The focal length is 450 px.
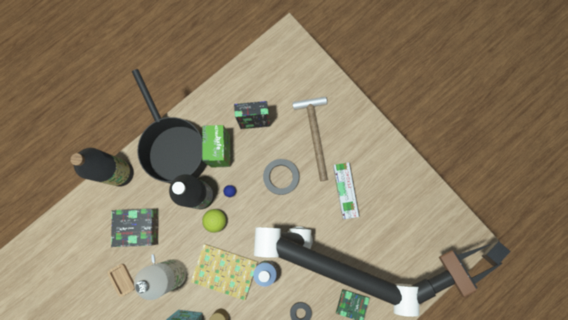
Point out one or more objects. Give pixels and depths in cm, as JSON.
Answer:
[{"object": "box", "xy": [352, 305], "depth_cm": 136.7}, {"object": "pot", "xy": [168, 144], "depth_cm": 146.3}, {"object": "bottle", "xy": [191, 192], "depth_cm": 117.6}, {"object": "book", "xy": [224, 272], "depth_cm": 139.1}]

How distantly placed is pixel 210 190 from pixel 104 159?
32.3 cm

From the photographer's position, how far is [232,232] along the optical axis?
142.6cm

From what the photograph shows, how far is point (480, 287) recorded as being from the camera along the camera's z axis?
2.070m

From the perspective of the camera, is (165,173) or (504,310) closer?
(165,173)

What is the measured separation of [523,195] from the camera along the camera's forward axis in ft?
6.989

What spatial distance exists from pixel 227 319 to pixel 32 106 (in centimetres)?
154.9

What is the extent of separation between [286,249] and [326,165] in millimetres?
416

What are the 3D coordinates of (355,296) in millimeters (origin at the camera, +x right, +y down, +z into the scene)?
(221, 419, 1371)

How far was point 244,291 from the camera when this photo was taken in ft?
4.535

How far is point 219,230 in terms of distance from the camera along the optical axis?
54.29 inches

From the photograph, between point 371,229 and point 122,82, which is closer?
point 371,229

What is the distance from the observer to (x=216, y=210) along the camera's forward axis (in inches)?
54.56

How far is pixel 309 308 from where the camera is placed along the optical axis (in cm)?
137.3

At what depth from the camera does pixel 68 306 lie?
139.4cm

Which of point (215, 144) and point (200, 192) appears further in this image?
point (215, 144)

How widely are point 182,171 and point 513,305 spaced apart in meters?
1.638

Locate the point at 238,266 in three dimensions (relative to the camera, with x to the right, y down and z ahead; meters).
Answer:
(-0.141, 0.331, 1.393)
